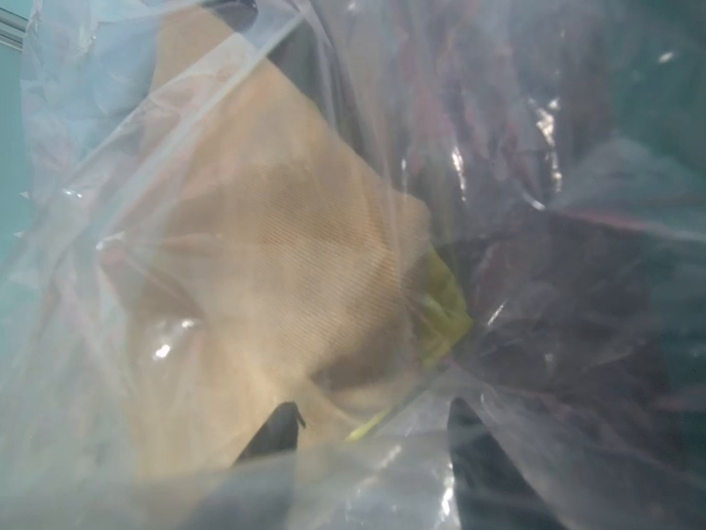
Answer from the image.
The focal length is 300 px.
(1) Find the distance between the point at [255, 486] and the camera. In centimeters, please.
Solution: Approximately 6.8 cm.
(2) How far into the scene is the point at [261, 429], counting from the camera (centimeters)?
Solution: Looks like 8.2 cm.
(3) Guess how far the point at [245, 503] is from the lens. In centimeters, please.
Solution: I'd say 6.5 cm.
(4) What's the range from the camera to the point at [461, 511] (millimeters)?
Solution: 81 mm.
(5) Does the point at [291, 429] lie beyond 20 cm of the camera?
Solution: no
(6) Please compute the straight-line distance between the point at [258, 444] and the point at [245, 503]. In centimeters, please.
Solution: It's about 1.4 cm.
